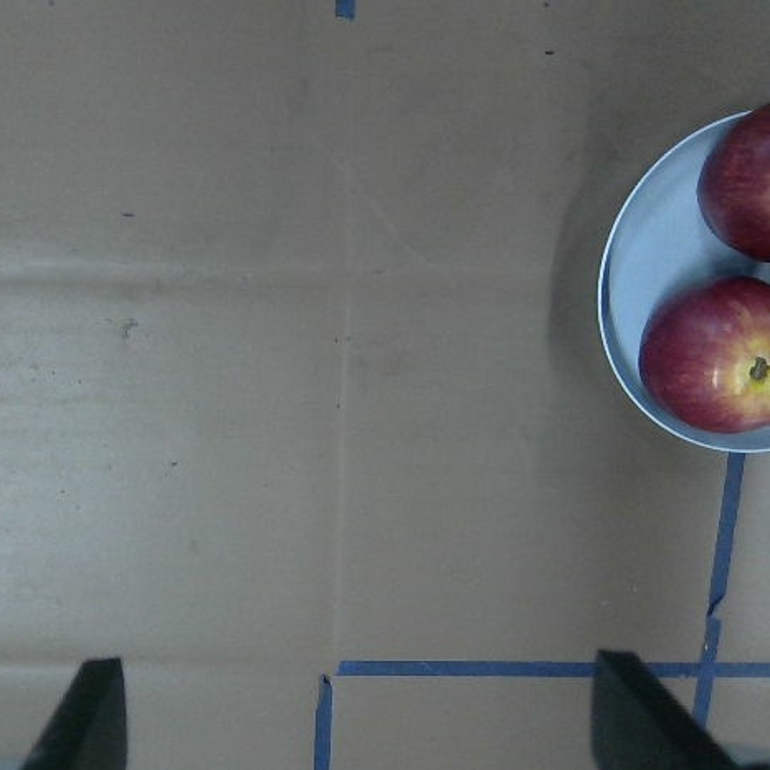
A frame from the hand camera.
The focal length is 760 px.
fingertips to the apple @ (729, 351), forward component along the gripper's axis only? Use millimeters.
210 mm
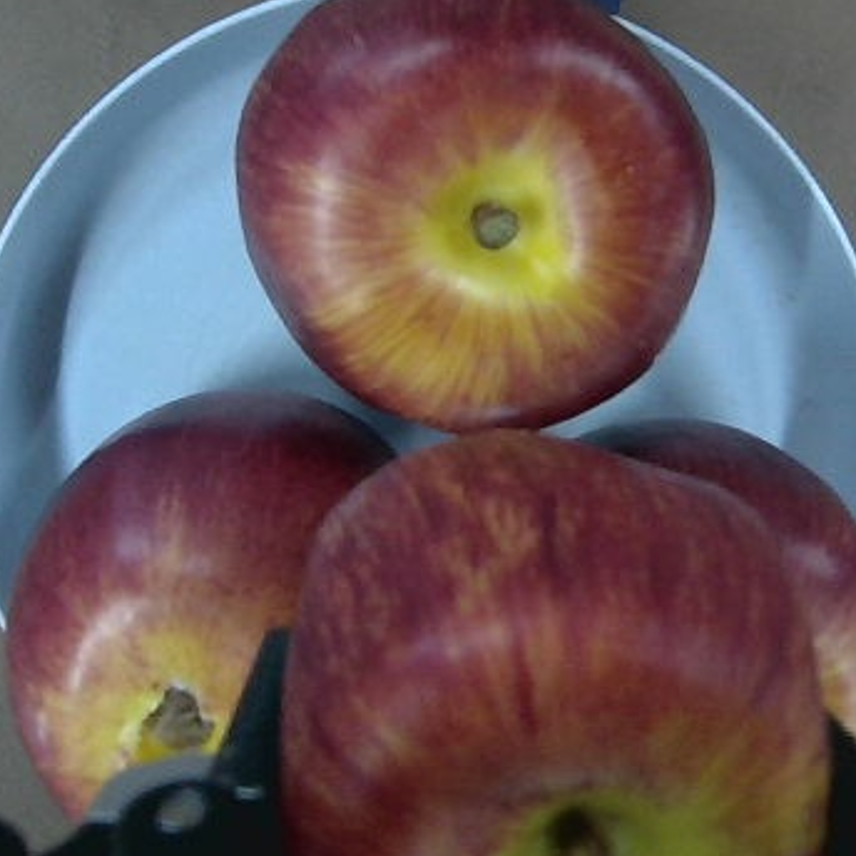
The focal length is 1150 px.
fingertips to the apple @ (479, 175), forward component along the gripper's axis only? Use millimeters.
14 mm
